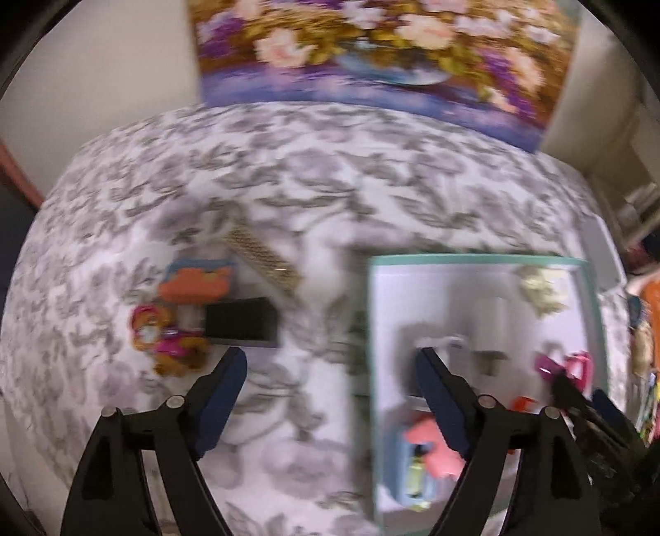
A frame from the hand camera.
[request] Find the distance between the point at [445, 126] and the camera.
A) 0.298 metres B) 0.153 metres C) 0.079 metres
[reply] A) 0.298 metres
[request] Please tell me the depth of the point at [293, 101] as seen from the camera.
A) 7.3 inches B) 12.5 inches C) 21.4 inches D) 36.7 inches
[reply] B) 12.5 inches
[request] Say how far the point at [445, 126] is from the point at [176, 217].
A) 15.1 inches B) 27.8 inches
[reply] A) 15.1 inches
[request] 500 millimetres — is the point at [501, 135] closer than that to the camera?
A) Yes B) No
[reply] A) Yes
